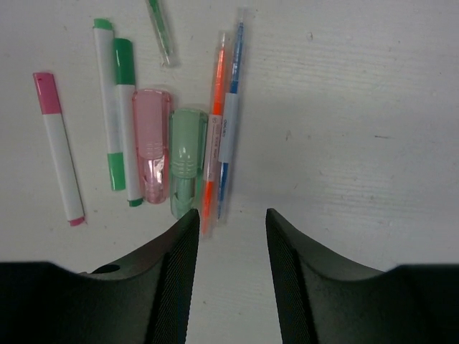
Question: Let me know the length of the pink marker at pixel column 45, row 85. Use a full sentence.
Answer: The object referred to as the pink marker at pixel column 45, row 85 is roughly 12.0cm long.

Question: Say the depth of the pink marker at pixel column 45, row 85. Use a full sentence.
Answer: The image puts the pink marker at pixel column 45, row 85 at a depth of 20.7cm.

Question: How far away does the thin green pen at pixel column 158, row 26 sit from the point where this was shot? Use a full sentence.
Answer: Relative to the camera, the thin green pen at pixel column 158, row 26 sits at a depth of 18.9cm.

